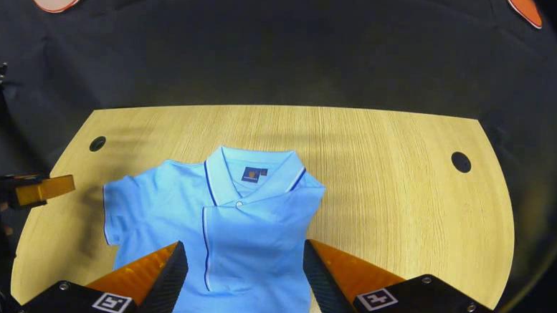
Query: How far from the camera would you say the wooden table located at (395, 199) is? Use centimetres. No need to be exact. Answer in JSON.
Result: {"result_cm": 35}
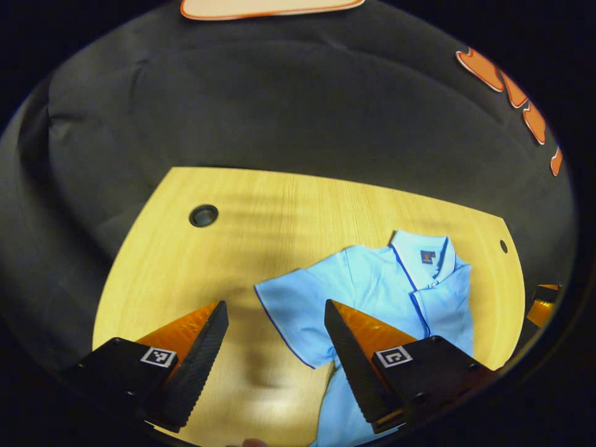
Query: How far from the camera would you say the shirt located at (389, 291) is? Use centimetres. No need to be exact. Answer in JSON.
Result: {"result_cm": 27}
